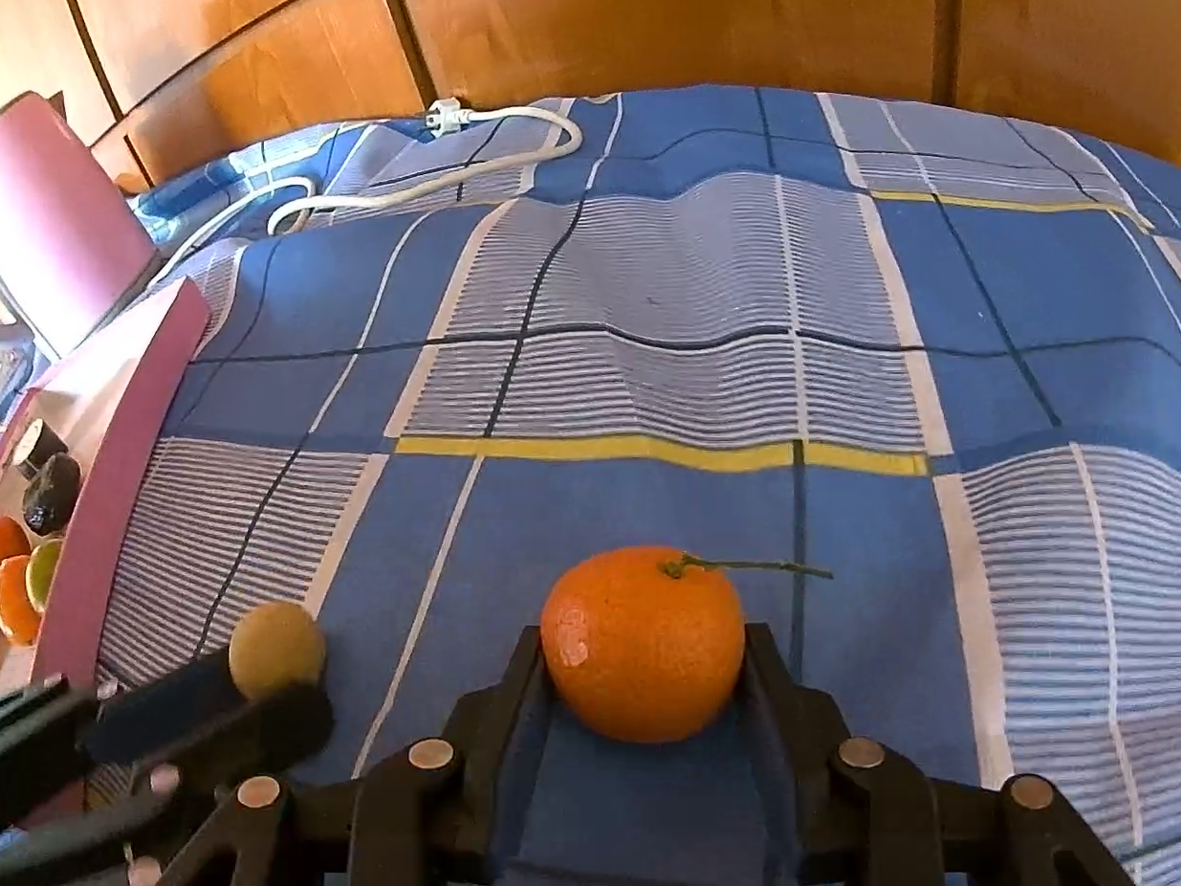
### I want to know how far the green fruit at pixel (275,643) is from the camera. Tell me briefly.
Close to 4.7 inches.

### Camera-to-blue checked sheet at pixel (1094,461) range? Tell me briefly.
Maybe 5.3 inches.

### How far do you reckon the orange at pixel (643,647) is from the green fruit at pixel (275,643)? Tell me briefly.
Around 3.6 inches.

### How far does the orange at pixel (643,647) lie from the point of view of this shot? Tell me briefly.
It's about 3.8 inches away.

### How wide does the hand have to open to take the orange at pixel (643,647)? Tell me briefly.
I'd put it at 1.4 inches.

